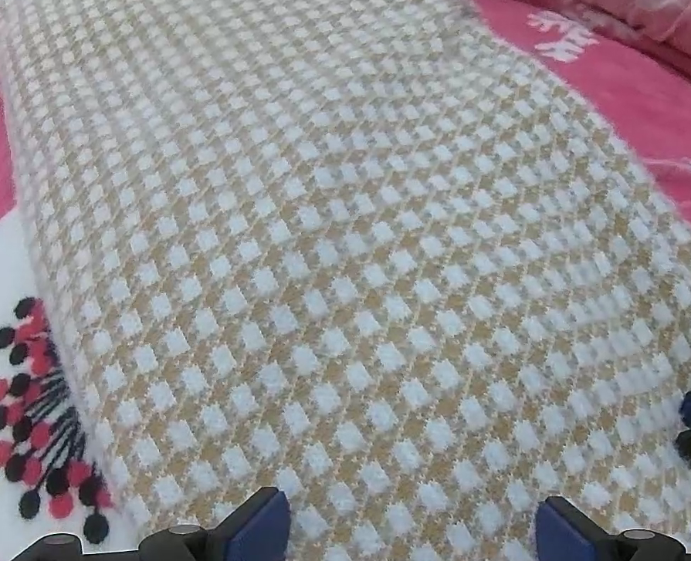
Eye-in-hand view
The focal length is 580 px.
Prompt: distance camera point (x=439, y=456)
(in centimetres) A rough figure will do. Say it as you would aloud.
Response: Fourteen centimetres

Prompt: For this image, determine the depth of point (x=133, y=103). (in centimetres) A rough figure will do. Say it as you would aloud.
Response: Twenty-three centimetres

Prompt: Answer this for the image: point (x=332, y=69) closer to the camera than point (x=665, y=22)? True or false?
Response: True

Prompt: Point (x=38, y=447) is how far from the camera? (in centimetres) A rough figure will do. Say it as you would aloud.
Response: Eighteen centimetres

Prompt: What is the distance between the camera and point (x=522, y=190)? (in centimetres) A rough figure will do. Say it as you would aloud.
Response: Twenty centimetres

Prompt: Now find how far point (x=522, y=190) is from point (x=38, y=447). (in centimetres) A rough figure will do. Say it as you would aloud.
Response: Twenty centimetres

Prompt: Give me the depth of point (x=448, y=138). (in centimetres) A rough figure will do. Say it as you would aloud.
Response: Twenty-two centimetres

